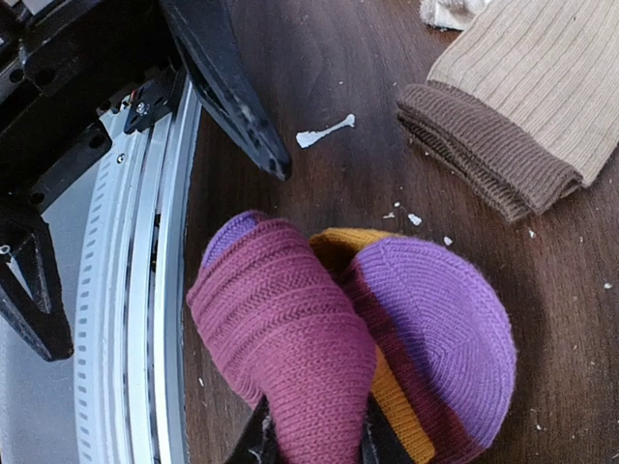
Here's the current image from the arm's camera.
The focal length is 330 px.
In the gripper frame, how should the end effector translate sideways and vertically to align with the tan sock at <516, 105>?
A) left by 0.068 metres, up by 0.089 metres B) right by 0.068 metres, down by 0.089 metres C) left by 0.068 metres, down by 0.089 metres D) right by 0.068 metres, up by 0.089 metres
D)
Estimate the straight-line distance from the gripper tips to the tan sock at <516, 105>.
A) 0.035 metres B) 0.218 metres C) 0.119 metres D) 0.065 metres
C)
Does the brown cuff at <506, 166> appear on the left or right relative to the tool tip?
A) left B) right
B)
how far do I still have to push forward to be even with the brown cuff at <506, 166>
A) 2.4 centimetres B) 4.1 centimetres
A)
